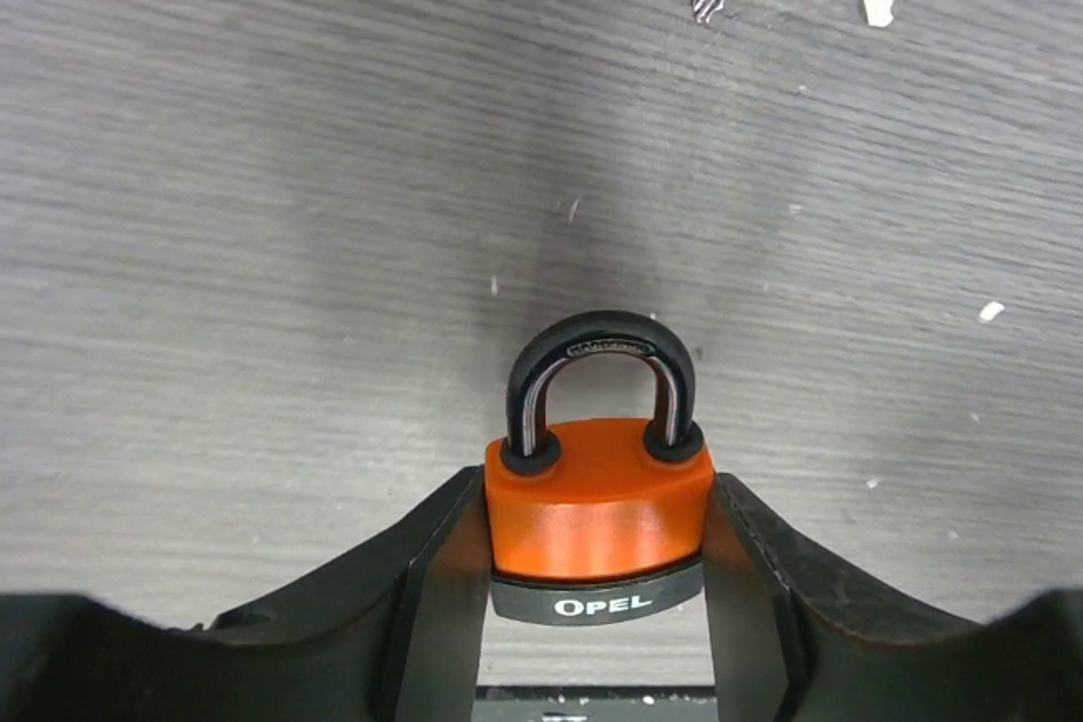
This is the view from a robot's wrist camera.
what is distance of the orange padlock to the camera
Around 12.8 centimetres.
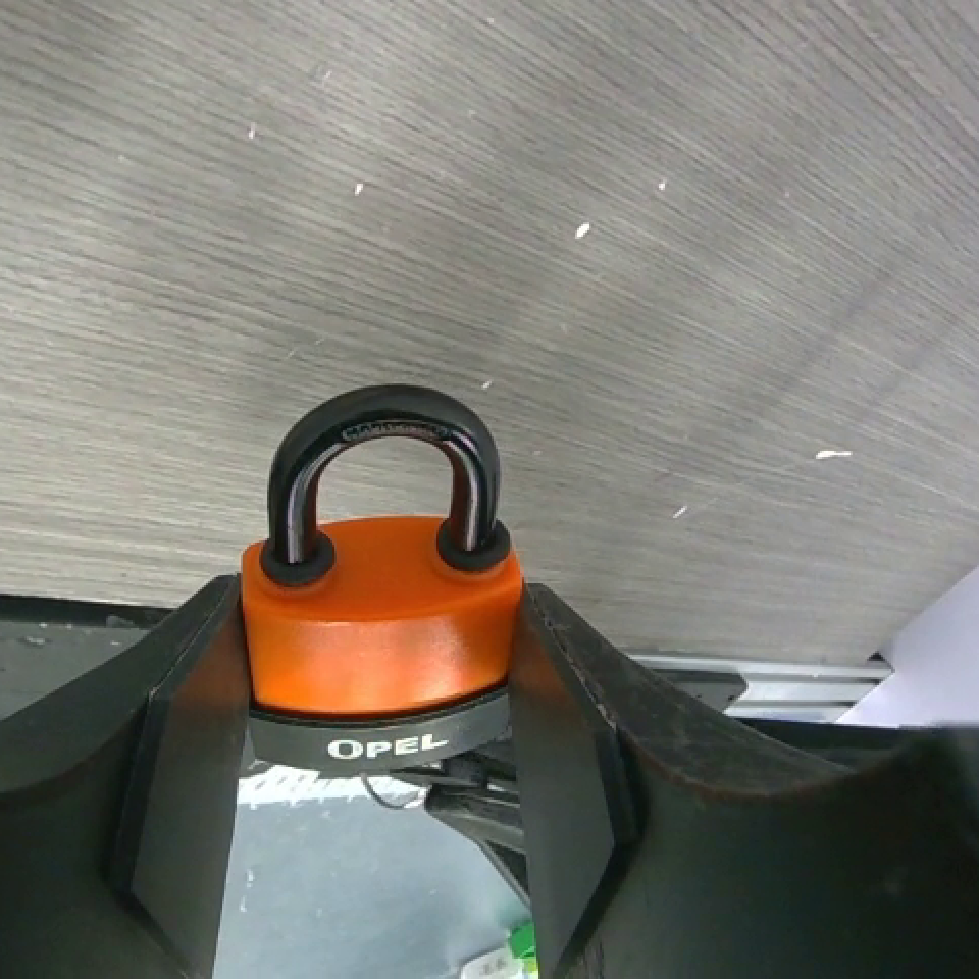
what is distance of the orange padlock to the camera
Around 12.8 centimetres.
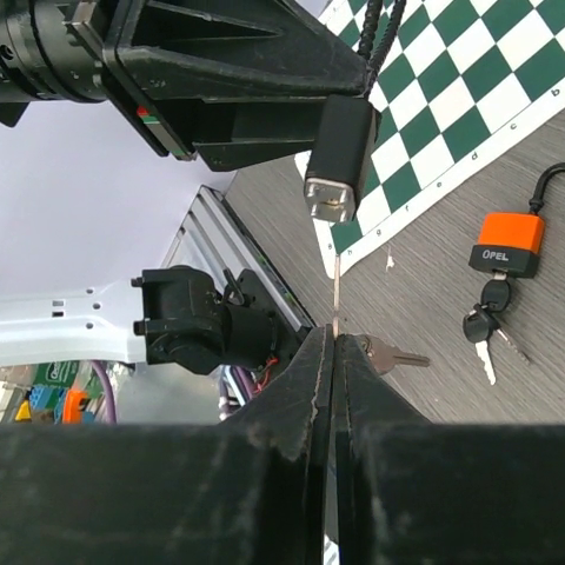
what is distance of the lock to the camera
Around 16.1 centimetres.
